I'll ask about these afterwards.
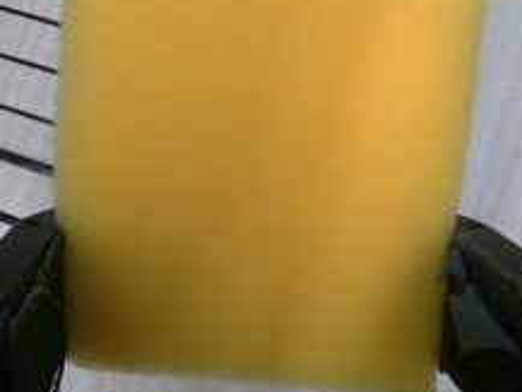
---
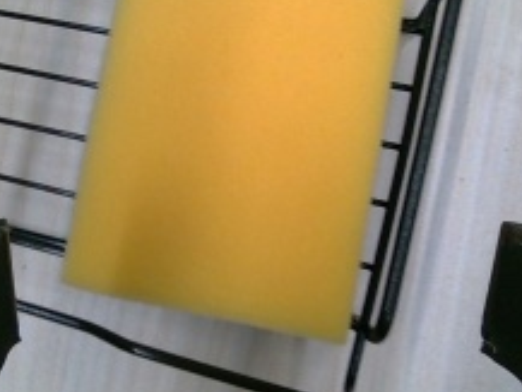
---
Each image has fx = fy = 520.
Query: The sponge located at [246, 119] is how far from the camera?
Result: about 4.9 in
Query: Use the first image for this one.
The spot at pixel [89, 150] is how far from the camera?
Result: about 3.4 in
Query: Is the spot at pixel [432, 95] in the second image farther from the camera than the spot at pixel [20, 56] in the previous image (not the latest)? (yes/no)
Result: no
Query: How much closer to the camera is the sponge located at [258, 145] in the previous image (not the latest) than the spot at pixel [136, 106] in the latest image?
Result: 1.6 in
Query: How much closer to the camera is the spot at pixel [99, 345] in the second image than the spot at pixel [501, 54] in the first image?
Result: 1.2 in
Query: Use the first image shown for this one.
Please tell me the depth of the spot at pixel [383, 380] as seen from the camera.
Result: about 3.6 in
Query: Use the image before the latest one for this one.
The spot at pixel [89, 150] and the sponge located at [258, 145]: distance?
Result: about 1.1 in
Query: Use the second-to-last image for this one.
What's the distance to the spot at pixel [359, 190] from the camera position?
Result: about 3.4 in
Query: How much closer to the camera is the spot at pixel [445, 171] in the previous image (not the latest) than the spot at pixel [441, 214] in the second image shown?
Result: 3.8 in
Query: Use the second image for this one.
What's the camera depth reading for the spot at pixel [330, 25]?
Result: about 5.1 in
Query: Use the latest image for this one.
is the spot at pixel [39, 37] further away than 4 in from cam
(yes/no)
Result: yes
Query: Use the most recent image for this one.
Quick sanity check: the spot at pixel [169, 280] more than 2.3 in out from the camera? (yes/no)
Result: yes
